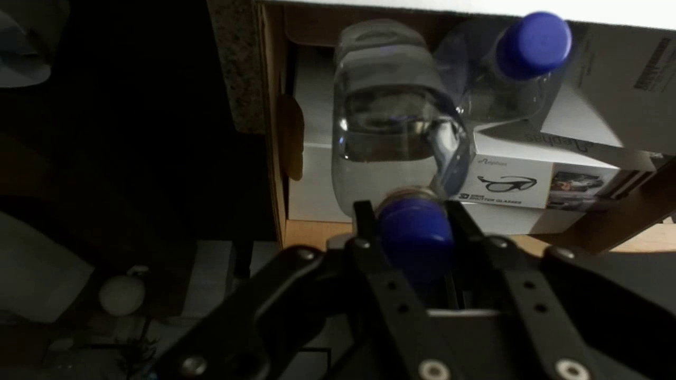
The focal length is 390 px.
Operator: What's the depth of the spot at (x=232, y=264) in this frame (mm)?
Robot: 3283mm
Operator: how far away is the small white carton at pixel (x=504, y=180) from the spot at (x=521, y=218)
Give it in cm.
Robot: 9.1cm
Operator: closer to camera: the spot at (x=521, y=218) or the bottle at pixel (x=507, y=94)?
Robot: The bottle at pixel (x=507, y=94)
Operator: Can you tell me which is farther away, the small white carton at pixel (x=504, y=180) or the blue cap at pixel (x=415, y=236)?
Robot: The small white carton
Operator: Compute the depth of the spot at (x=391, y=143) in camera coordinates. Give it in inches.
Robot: 6.9in
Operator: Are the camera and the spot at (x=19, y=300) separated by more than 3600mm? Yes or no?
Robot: No
